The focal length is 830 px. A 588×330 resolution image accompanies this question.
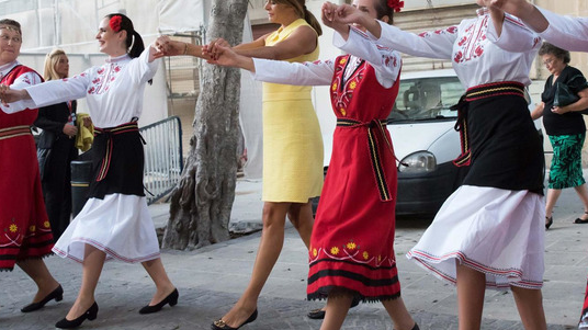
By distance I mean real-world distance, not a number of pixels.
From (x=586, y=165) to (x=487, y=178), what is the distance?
11.9m

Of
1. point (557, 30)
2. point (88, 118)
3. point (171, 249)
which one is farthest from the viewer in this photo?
point (171, 249)

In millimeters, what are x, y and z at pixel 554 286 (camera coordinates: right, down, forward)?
(1781, 832, 5631)

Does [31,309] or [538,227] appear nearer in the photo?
[538,227]

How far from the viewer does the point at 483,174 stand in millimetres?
3622

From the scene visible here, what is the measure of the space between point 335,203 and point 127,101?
1.71 meters

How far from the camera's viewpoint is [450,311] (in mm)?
5066

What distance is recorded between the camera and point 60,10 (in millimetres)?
18083

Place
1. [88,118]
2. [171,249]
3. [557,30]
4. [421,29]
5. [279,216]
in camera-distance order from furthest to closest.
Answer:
[421,29]
[171,249]
[88,118]
[279,216]
[557,30]

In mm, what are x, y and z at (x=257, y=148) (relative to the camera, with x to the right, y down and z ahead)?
(-713, -320, 16127)

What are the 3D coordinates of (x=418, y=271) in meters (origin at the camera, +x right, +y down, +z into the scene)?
(0.96, 0.82, 6.40)

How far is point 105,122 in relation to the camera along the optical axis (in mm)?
5142

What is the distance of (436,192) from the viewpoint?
832cm

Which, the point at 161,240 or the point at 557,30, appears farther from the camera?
the point at 161,240

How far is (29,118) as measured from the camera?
17.8ft

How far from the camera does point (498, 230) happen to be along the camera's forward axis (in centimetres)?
355

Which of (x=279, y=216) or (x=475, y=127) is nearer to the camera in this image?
(x=475, y=127)

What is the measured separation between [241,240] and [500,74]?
522cm

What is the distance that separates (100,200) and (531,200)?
2.70 m

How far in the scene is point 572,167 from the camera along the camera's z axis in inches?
320

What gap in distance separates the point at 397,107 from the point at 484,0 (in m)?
6.02

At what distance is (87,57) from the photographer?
1405 cm

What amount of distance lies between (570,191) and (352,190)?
8.20 meters
